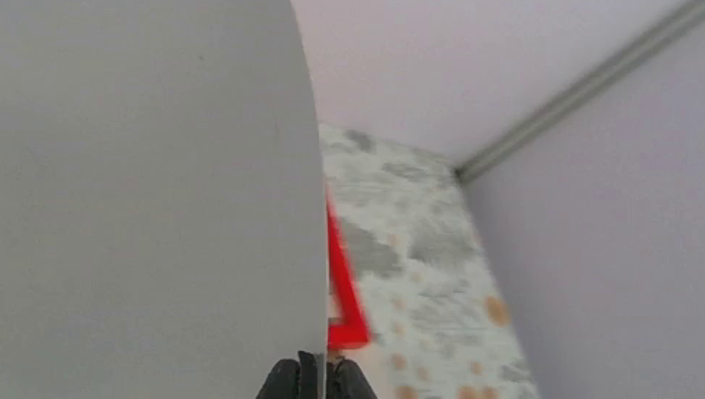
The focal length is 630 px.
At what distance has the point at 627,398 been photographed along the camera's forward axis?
2.789 ft

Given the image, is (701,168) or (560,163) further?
(560,163)

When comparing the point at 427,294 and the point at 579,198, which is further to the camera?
the point at 579,198

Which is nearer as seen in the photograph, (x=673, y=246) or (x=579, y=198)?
(x=673, y=246)

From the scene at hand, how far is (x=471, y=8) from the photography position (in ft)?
2.506

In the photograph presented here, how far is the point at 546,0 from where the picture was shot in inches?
31.01

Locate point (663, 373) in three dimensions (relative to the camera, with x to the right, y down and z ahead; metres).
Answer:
(0.384, 0.215, 0.823)

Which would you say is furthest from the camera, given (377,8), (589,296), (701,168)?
(589,296)

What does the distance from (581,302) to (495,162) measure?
0.855 ft

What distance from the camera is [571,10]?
0.814m

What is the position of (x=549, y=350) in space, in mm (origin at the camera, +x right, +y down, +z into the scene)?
(279, 213, 934)

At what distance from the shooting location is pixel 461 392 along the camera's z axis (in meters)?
0.784

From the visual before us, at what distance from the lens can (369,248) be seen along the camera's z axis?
81.2 centimetres

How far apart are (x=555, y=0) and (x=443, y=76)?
0.171 metres

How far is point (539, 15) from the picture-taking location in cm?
80.6

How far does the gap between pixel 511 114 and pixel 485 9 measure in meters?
0.260

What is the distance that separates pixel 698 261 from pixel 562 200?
0.199m

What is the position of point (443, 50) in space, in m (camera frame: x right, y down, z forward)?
(0.117, -0.195, 0.822)

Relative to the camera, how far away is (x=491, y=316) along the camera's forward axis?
91.1cm

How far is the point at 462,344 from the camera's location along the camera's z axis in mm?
834

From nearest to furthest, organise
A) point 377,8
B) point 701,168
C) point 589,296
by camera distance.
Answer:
1. point 377,8
2. point 701,168
3. point 589,296

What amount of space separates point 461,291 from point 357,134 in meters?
0.266

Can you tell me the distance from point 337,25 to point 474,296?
0.427m
